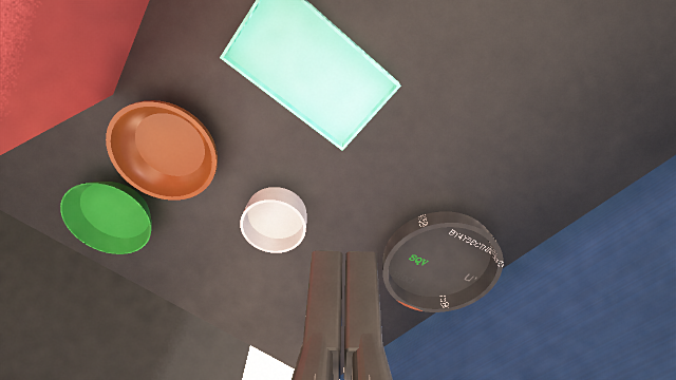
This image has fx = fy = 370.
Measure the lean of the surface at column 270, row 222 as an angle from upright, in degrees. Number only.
90
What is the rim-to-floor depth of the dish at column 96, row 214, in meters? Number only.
0.014
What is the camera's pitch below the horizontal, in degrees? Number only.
60
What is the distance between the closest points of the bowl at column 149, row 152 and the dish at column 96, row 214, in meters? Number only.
0.012
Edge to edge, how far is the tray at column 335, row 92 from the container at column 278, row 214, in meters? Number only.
0.059
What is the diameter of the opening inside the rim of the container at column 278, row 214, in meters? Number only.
0.050
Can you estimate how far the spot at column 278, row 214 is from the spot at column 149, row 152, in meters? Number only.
0.114
